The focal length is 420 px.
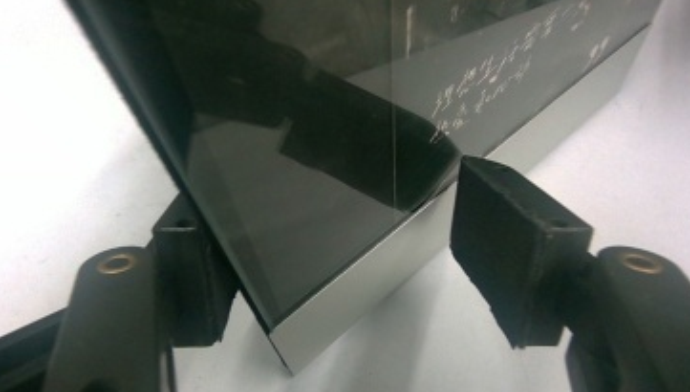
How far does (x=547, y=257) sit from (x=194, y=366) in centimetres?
8.9

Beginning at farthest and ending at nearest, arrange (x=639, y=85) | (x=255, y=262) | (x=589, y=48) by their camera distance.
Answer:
(x=639, y=85), (x=589, y=48), (x=255, y=262)

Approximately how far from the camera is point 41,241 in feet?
0.395

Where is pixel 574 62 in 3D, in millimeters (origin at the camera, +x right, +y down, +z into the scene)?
(60, -35, 112)

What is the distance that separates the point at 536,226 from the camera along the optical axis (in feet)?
0.227

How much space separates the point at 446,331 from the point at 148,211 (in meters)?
0.097

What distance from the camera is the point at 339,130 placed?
2.52 inches

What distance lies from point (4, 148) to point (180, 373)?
0.103 m

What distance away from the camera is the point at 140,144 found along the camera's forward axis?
0.141 meters

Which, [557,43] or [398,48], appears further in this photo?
[557,43]

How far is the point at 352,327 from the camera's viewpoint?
11.4 centimetres

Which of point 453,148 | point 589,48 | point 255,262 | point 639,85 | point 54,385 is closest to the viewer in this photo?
point 54,385

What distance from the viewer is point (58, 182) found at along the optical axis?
131 millimetres

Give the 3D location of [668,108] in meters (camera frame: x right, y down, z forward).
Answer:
(0.123, -0.034, 0.164)

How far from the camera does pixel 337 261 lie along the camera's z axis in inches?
3.25

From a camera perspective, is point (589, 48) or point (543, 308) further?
point (589, 48)

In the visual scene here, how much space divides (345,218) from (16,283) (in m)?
0.104

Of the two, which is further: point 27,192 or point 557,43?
point 27,192

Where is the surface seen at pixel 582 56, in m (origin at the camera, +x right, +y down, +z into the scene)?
(0.063, -0.037, 0.113)

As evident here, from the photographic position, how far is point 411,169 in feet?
0.276

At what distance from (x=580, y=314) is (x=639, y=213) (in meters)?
0.096

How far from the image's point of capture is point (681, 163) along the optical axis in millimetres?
151

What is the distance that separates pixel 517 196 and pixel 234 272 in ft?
0.171
